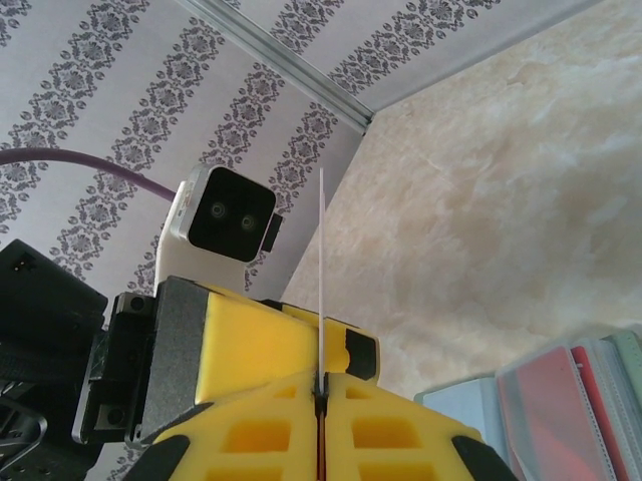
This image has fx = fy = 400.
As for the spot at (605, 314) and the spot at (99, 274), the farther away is the spot at (99, 274).
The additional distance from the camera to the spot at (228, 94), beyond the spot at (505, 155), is 378 mm.
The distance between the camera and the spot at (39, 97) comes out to 638 mm.
